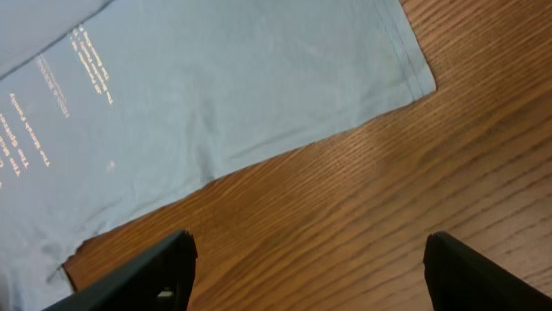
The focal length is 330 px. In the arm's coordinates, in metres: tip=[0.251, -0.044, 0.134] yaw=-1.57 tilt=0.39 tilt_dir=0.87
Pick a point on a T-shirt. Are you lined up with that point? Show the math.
T-shirt: pixel (253, 52)
Where the gripper would land: (370, 144)
Gap right in the image: about -0.092 m
Gap up in the image: about 0.065 m
Image right, in the arm's axes = (cos(yaw), sin(yaw)) = (cos(-1.57), sin(-1.57)) = (0.001, -1.000)
Image up, in the arm's axes = (-sin(yaw), cos(yaw)) = (1.000, 0.001)
Move = gap right * image right + gap up * image up = -0.092 * (0.001, -1.000) + 0.065 * (1.000, 0.001) = (0.065, 0.092) m
Target = tip + move = (0.251, -0.044) + (0.065, 0.092) = (0.316, 0.048) m
Distance to move = sqrt(0.065^2 + 0.092^2) = 0.113 m
Lined up (within 0.02 m)? 0.113 >= 0.02, so no
